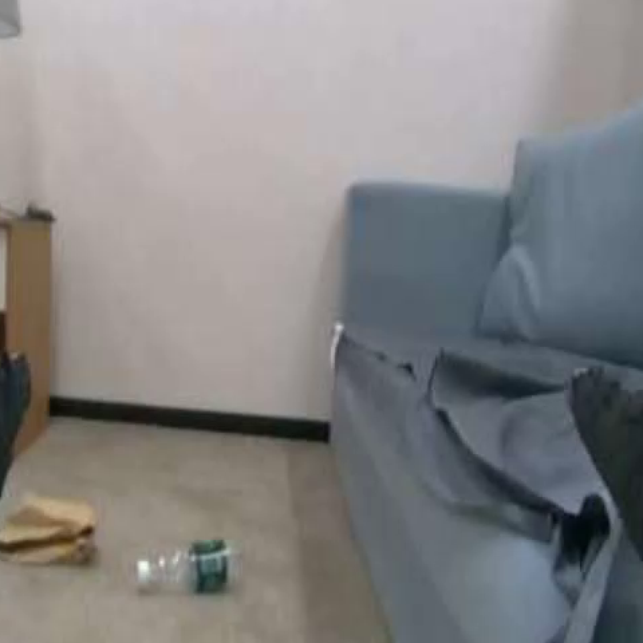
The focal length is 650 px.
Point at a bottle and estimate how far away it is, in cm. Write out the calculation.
Location: (200, 568)
Edges: (137, 565), (228, 565)
Apparent size = 228 - 137 = 91 px
Real size ≈ 15.2 cm
Distance = focal length × real size / apparent size = 650 × 15.2 / 91 = 108.6 cm
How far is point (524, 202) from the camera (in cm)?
162.5
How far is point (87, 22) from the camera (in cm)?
181.7
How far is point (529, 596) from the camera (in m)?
0.468
